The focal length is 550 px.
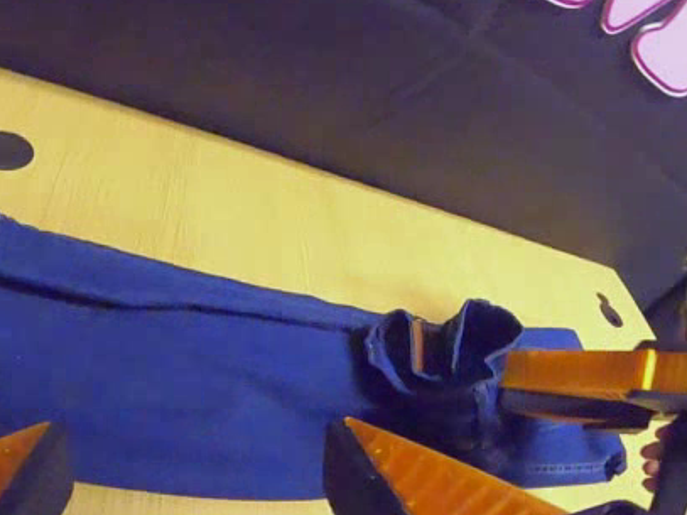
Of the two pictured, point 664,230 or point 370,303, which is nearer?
point 370,303

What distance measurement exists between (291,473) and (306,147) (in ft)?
1.29

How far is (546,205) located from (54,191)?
0.62 m

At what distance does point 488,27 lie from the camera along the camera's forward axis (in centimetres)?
44.9

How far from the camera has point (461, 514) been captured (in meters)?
0.11

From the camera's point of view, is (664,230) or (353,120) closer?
(353,120)

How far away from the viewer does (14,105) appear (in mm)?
438

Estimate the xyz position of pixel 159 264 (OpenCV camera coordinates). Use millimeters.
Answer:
(-143, 8, 405)

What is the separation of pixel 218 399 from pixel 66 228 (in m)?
0.19

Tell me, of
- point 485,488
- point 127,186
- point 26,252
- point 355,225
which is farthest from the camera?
point 355,225

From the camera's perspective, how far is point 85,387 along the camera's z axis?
300 millimetres

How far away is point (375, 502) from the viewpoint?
0.12 m

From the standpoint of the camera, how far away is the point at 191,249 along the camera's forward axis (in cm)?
44.2

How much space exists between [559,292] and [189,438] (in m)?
0.60

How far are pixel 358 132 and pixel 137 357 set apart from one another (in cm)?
36.1

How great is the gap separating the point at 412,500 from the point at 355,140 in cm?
50.9

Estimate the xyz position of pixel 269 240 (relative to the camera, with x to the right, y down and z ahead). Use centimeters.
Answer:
(-6.9, -1.8, 50.1)

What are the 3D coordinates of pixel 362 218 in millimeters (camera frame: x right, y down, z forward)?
(22, -49, 609)

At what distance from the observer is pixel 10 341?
0.29 meters

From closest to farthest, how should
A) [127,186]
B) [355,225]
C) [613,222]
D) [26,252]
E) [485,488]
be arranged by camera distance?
[485,488] < [26,252] < [127,186] < [355,225] < [613,222]

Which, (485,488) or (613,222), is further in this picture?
(613,222)

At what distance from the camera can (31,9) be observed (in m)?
0.38

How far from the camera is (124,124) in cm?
50.6
